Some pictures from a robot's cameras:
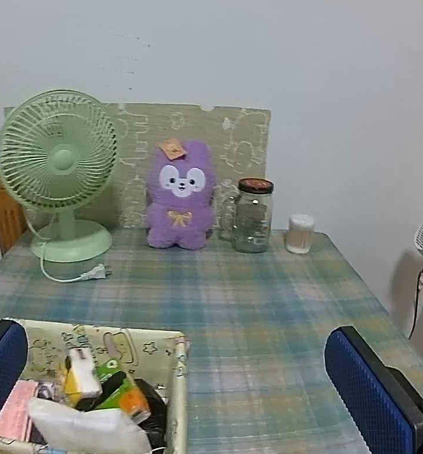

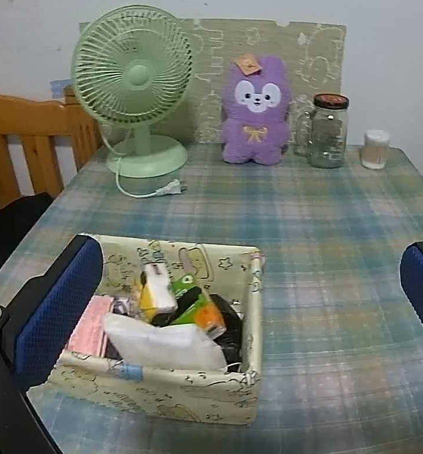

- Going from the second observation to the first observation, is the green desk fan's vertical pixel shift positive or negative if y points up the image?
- Negative.
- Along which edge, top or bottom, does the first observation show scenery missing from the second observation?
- Top.
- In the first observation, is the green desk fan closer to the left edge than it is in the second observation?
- Yes.
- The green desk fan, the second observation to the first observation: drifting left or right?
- Left.
